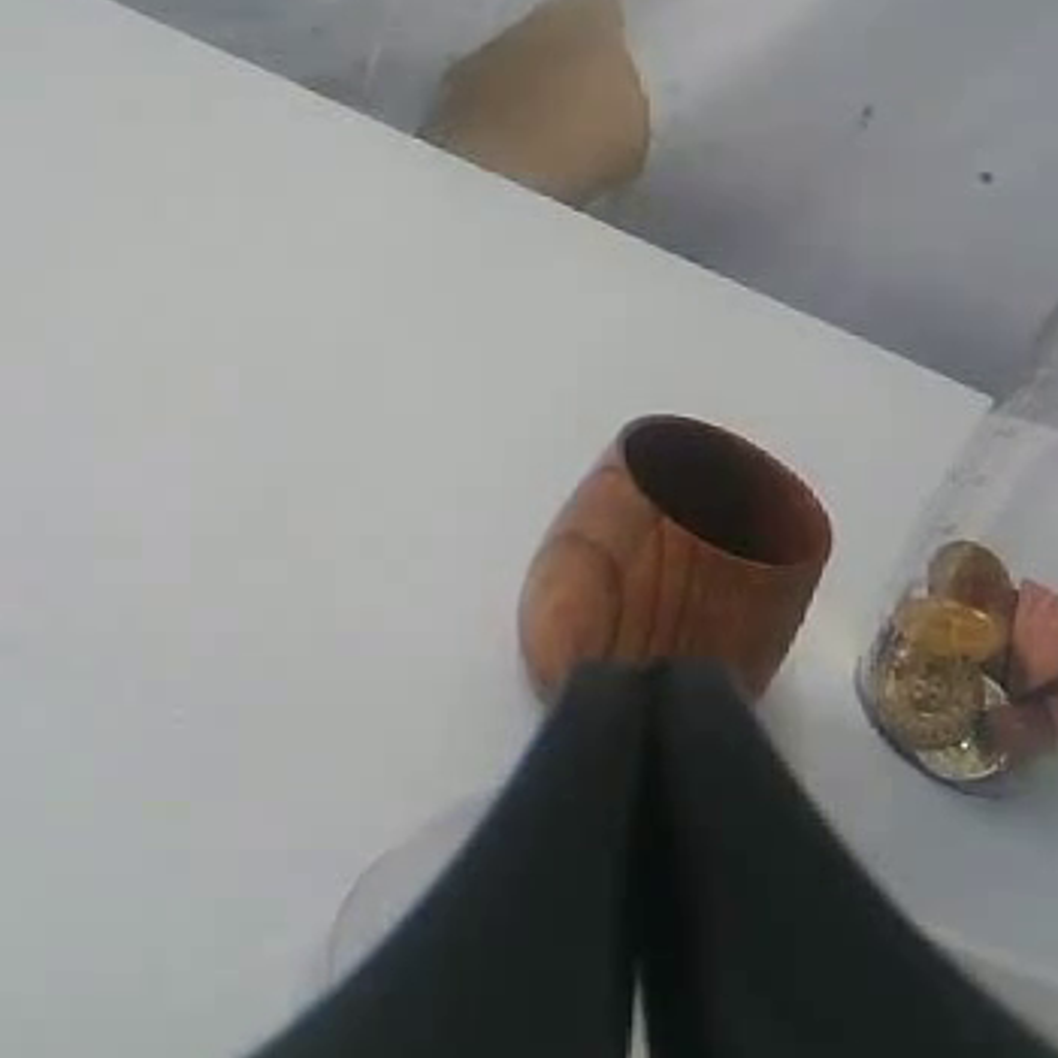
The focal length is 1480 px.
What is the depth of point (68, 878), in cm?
30.3
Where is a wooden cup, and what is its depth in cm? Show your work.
Location: (690, 548)
Edge pixels: (552, 526), (791, 636)
Apparent size = √((791 - 552)² + (636 - 526)²) = 263 px
True size ≈ 6.9 cm
Distance = focal length · true size / apparent size = 1480 · 6.9 / 263 = 38.8 cm
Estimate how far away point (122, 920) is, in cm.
30.0
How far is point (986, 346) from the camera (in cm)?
81.0
